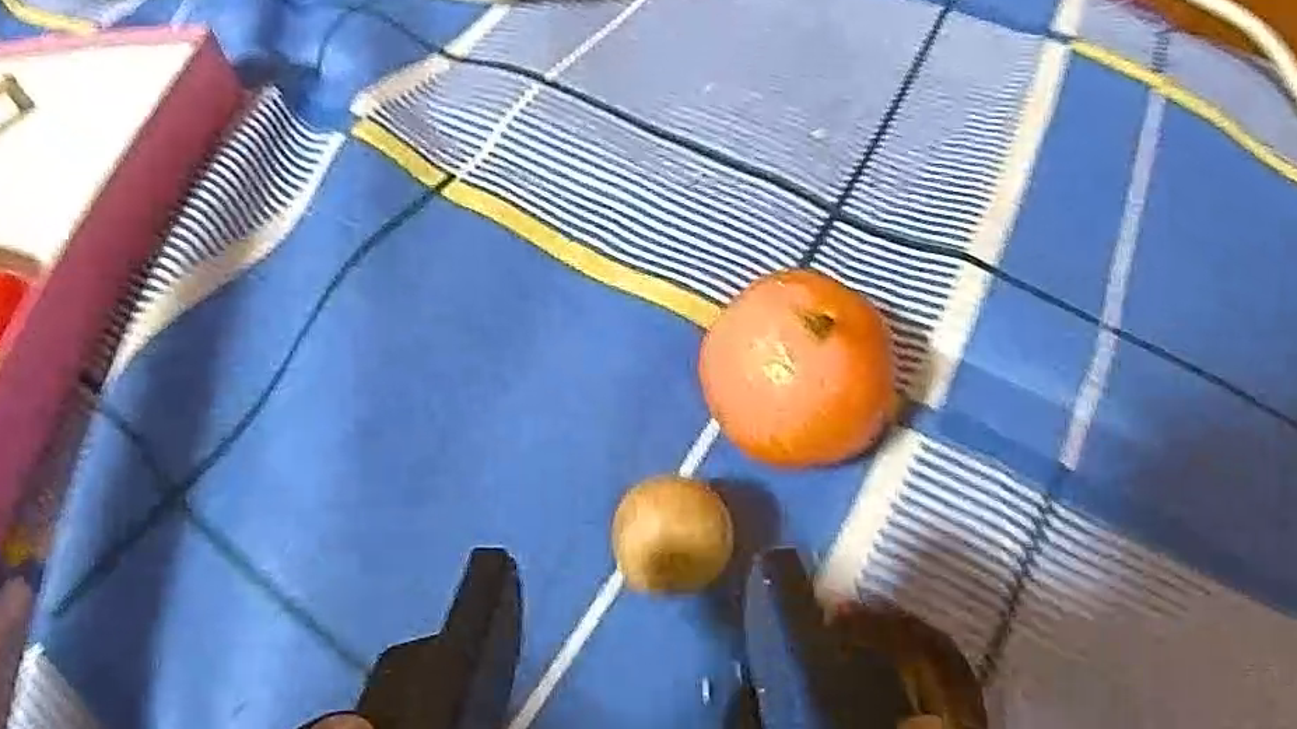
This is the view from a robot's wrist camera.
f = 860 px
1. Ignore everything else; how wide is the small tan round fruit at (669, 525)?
2.2 centimetres
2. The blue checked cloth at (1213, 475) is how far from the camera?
17.0 centimetres
